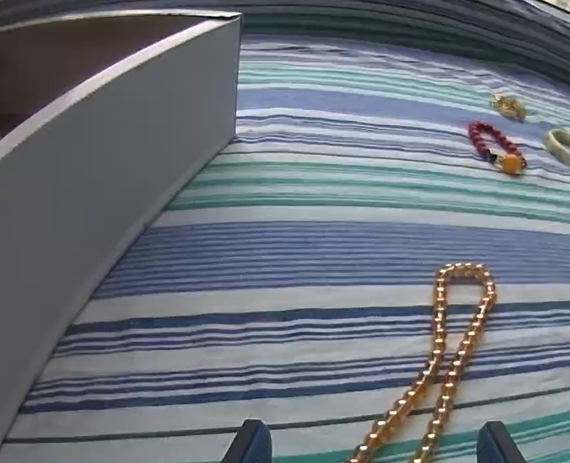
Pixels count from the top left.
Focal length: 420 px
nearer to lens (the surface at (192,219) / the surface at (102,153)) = the surface at (102,153)
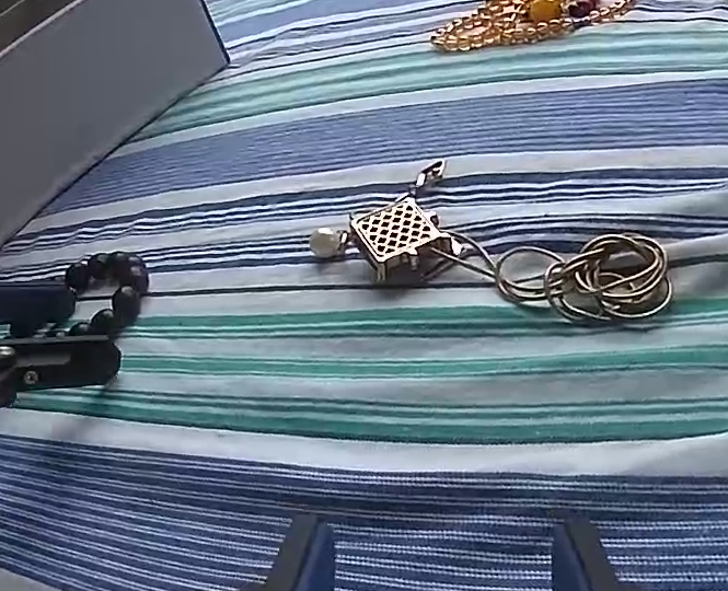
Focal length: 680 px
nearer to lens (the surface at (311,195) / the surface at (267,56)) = the surface at (311,195)
